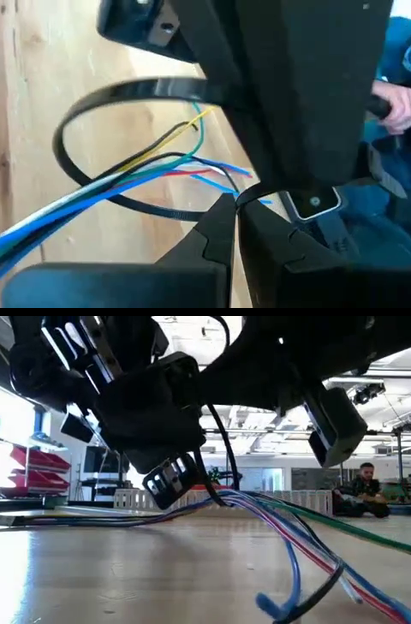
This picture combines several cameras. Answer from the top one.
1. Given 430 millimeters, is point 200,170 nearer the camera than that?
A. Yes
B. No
A.
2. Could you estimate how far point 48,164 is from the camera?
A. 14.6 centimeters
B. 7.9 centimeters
A.
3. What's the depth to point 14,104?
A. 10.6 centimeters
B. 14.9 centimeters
B.
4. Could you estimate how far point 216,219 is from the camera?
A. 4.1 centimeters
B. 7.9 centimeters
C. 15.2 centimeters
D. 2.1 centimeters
B.
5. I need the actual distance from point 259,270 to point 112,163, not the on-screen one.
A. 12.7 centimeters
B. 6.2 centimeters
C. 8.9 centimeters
A.
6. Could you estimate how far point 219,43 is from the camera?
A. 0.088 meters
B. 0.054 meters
B.
